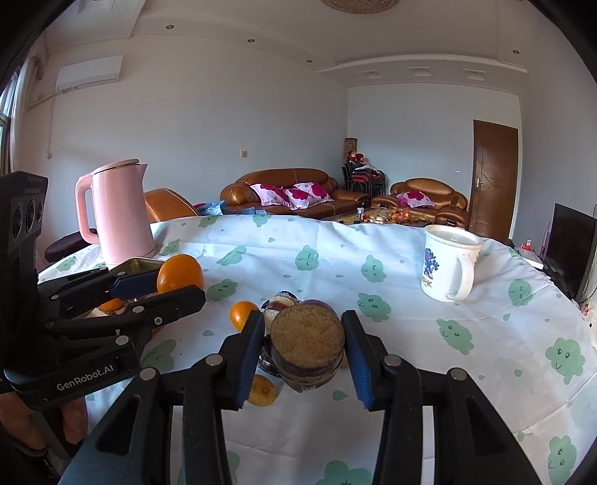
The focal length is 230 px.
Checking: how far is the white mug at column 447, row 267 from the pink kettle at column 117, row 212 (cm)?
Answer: 60 centimetres
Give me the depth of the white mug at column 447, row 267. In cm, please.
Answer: 27 centimetres
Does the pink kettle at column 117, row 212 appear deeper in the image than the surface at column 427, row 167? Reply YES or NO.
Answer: NO
